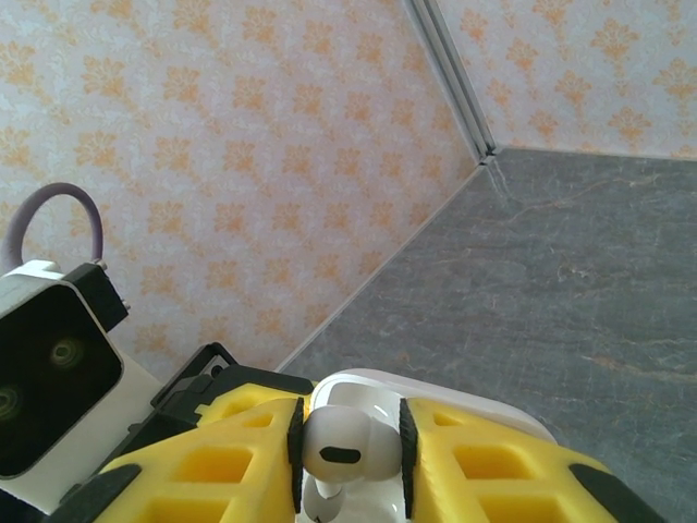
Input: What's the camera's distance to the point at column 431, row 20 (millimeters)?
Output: 725 millimeters
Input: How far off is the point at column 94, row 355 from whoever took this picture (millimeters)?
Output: 130 millimeters
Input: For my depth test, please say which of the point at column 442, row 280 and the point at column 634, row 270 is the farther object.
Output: the point at column 442, row 280
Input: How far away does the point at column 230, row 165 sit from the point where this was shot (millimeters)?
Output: 648 millimeters
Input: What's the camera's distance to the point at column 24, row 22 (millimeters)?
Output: 492 millimeters
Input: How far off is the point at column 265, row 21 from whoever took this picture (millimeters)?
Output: 618 millimeters
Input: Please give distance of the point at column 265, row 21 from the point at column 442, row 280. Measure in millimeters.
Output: 462 millimeters
